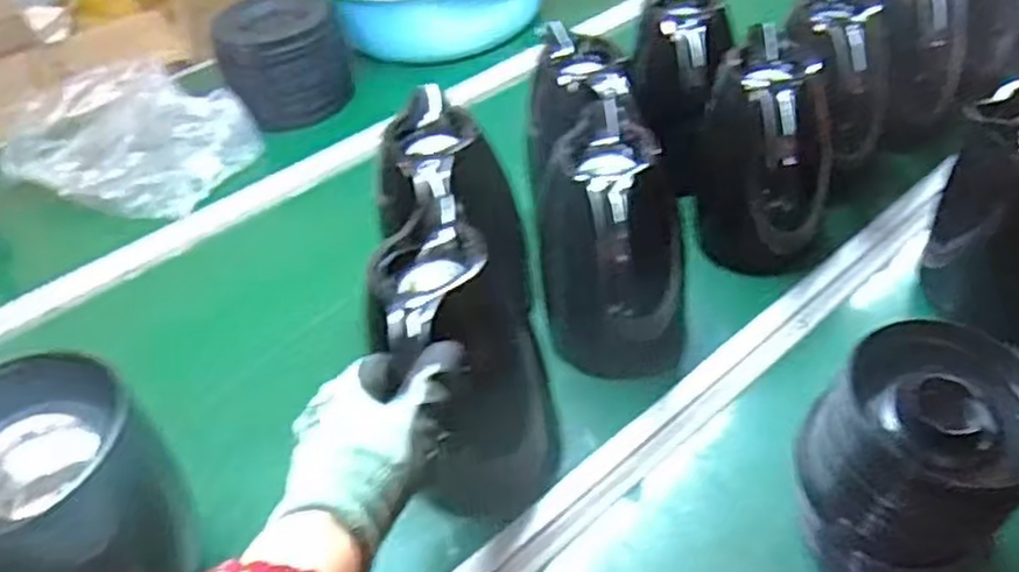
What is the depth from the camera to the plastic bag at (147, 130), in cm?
97.1
